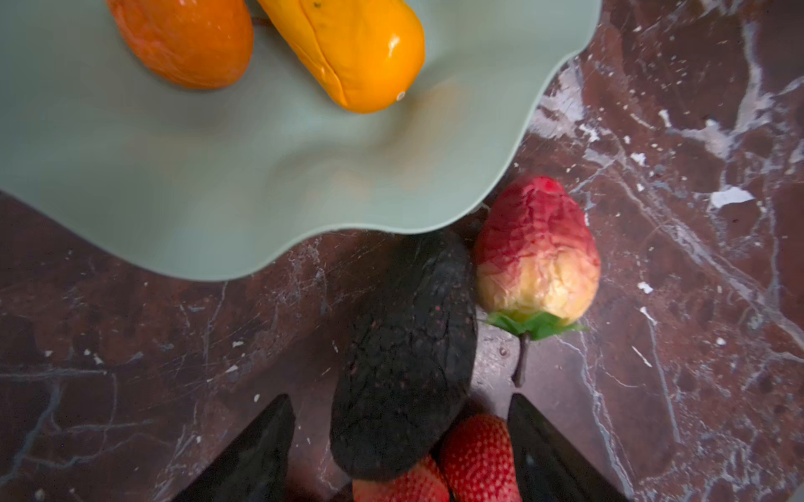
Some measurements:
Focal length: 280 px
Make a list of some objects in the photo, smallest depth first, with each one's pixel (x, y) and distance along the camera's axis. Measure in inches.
1. pale green wavy bowl: [161, 177]; 3.6 in
2. dark avocado: [405, 375]; 3.7 in
3. orange persimmon: [366, 55]; 4.1 in
4. orange persimmon: [204, 44]; 4.1 in
5. red strawberry: [476, 462]; 4.5 in

